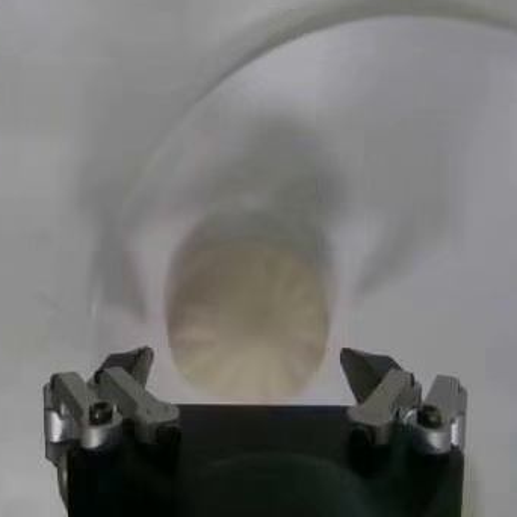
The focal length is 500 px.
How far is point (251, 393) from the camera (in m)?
0.260
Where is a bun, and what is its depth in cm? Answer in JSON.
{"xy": [247, 307], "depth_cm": 25.0}
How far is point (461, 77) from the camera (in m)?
0.247
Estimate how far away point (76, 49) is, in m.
0.256
